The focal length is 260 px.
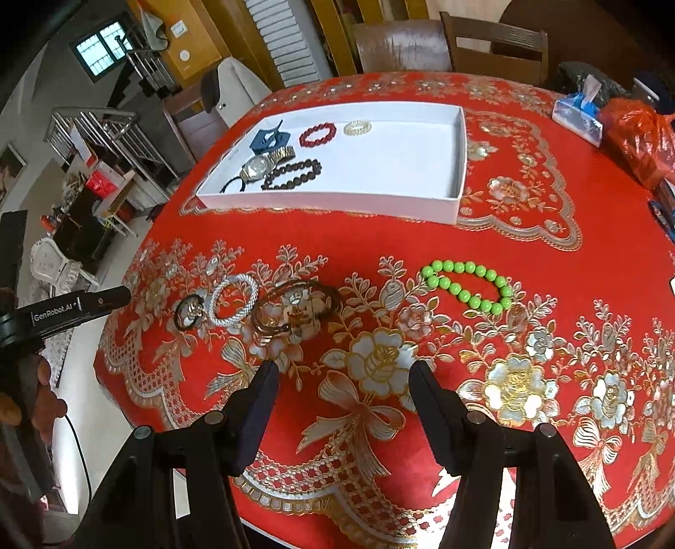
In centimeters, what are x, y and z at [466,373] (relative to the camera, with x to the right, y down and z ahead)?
(8.9, 5.2, 16.3)

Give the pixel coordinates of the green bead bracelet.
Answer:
(468, 283)

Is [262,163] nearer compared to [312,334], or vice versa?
[312,334]

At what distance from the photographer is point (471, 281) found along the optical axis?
0.622 feet

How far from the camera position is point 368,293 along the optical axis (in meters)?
0.210

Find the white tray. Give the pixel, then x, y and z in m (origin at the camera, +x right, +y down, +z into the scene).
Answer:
(329, 203), at (-0.011, -0.097, 0.249)

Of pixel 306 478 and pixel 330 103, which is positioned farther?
pixel 330 103

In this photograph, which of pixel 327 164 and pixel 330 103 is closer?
pixel 327 164

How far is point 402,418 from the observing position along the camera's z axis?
163 mm

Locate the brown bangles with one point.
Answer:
(295, 311)

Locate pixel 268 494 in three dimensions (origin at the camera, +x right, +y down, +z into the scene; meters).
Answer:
(-0.057, 0.153, 0.157)

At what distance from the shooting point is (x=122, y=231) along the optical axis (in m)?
2.068

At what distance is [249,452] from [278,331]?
0.147 m

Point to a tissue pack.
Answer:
(578, 112)

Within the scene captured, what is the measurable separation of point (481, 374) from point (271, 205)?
276mm

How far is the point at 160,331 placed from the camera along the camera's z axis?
0.259 metres

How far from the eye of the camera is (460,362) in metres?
0.168

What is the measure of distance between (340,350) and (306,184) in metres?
0.205

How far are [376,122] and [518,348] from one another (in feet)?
1.169

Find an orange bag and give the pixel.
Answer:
[637,135]

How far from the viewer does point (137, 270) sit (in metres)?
0.338

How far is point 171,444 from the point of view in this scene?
6.4cm
